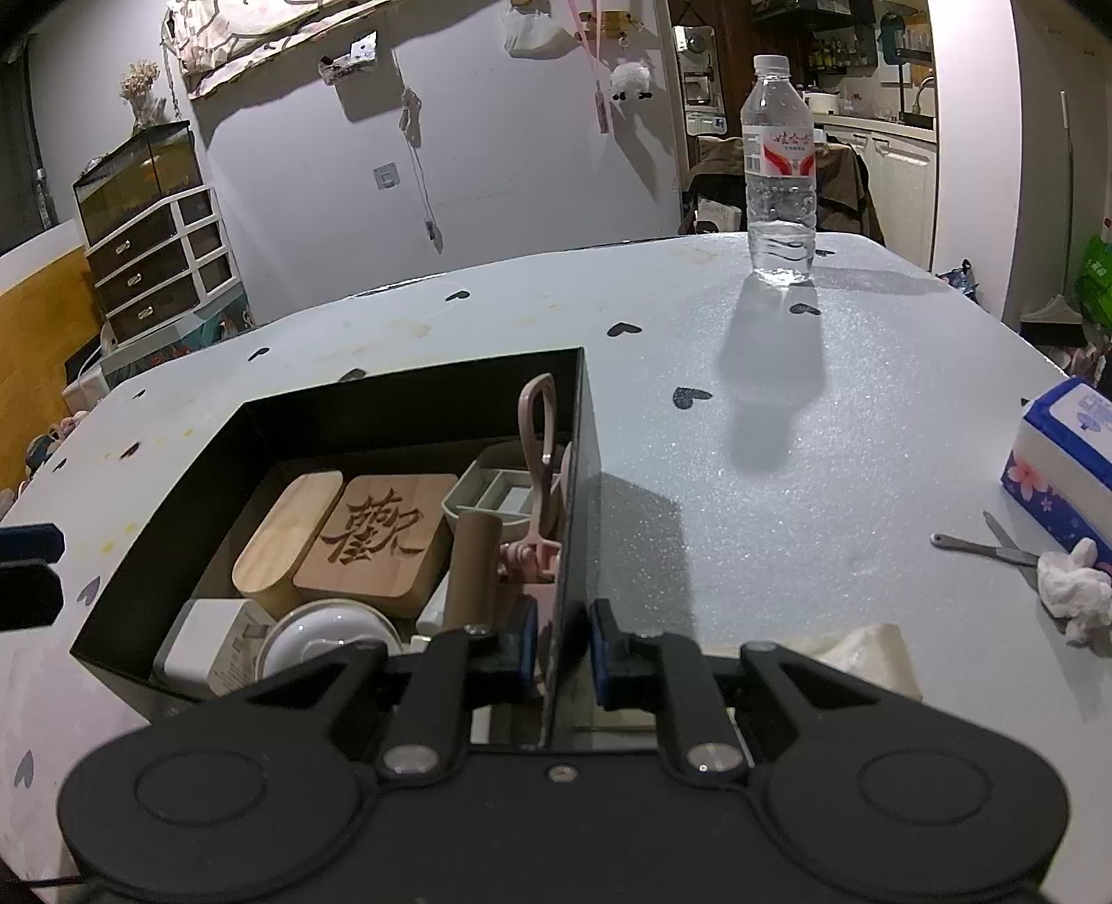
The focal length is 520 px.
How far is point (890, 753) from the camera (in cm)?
4.9
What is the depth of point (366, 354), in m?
0.438
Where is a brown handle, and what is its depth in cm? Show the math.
Location: (472, 576)
Edges: (450, 569), (496, 574)
Size in the image = sqrt((496 - 450)^2 + (574 - 569)^2) = 46 px
Physical size: about 1.6 cm
Distance from the camera = focal length * physical size / size in the image = 520 * 1.6 / 46 = 18.1 cm
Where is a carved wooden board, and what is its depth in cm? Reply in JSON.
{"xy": [380, 551], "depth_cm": 20.7}
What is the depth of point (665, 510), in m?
0.232
